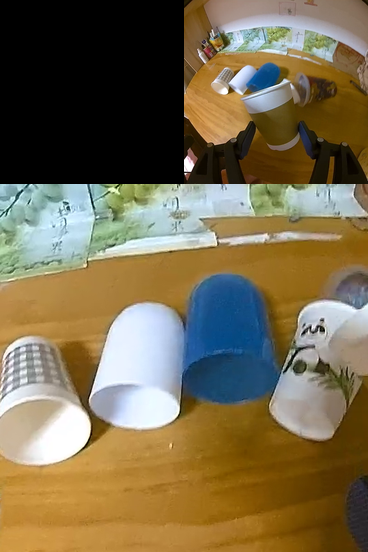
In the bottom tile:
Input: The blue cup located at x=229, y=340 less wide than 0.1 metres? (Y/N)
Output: Y
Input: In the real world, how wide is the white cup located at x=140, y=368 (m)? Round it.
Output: 0.06
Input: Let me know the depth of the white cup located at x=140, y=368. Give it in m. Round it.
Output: 0.29
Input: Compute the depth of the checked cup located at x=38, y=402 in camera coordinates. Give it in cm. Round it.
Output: 27
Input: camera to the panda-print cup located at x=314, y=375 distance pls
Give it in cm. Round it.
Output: 27
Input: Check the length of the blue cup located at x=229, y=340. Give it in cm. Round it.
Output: 11
